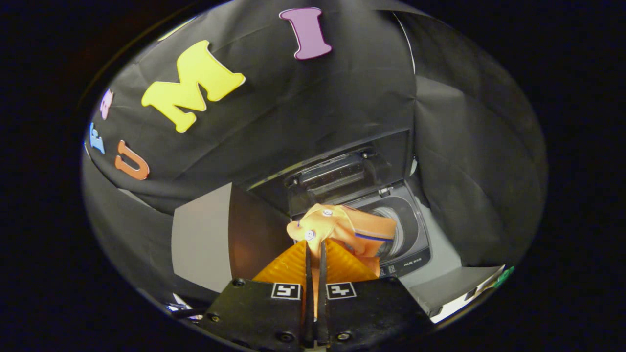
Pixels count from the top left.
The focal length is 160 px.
**nearer the camera? the orange garment at (x=342, y=227) or pixel (x=266, y=150)
Answer in a sentence.**
The orange garment at (x=342, y=227) is closer to the camera.

**which is deeper pixel (x=213, y=106) or pixel (x=278, y=268)
Tell me briefly.**
Probably pixel (x=213, y=106).

**Check which of pixel (x=255, y=145) and pixel (x=289, y=157) is farther from the camera. Answer in a sentence.**
Pixel (x=289, y=157) is farther.

**What depth would a depth sensor at the camera report for pixel (x=402, y=97)? Report lengths in cm. Tell me briefly.**
51.2 cm, roughly.

**What depth would a depth sensor at the camera report for pixel (x=310, y=237)? Report lengths in cm. Tell me briefly.**
Maybe 14.1 cm.

